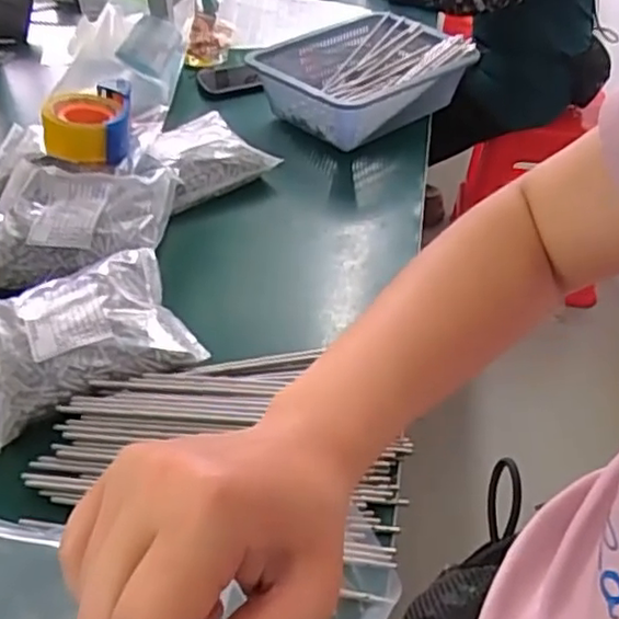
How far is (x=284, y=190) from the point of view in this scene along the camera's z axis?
35.78 inches

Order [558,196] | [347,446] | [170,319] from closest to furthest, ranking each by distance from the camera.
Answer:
[347,446]
[558,196]
[170,319]

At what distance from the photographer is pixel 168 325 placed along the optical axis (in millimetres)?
687

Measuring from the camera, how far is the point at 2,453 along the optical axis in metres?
0.619

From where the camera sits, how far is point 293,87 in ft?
3.076

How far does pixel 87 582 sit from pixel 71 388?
1.435ft

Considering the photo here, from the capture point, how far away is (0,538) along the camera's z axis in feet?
1.755

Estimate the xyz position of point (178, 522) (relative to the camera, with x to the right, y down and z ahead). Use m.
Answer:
(-0.038, 0.062, 0.213)

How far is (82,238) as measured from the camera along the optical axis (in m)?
0.769

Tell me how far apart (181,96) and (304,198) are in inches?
11.46

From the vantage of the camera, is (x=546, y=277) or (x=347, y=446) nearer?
(x=347, y=446)

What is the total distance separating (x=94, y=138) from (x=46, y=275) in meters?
0.195

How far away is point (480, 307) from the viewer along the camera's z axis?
33.3 cm

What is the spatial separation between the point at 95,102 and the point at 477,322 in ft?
2.334

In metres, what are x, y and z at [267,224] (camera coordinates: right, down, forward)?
(-0.051, -0.110, 0.898)

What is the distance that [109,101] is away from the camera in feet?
2.956

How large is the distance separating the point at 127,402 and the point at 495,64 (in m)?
1.088

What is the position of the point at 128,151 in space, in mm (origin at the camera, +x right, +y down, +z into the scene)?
(-225, -200, 896)

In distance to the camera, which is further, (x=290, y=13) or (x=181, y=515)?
(x=290, y=13)

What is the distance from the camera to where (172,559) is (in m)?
0.208

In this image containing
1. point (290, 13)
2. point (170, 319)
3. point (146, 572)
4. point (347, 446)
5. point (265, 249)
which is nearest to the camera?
point (146, 572)

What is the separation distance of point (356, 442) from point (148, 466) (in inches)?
3.21
